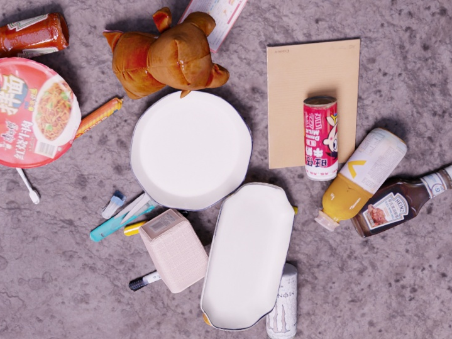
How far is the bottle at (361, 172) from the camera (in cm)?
97.4
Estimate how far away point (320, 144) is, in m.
0.929
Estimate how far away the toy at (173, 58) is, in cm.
88.5
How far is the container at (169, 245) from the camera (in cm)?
101.7
